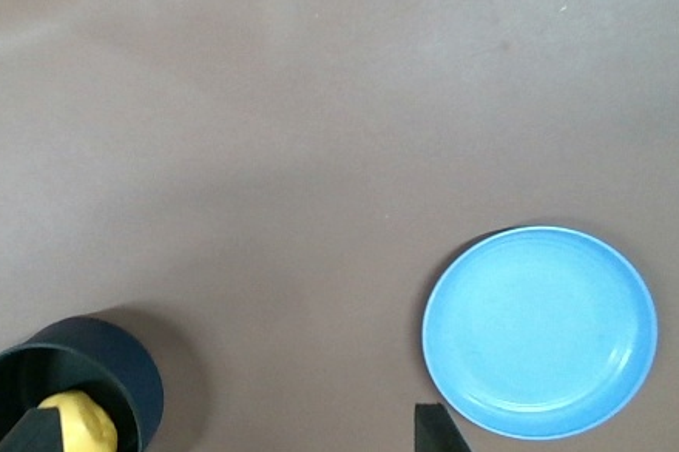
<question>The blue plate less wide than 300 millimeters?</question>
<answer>yep</answer>
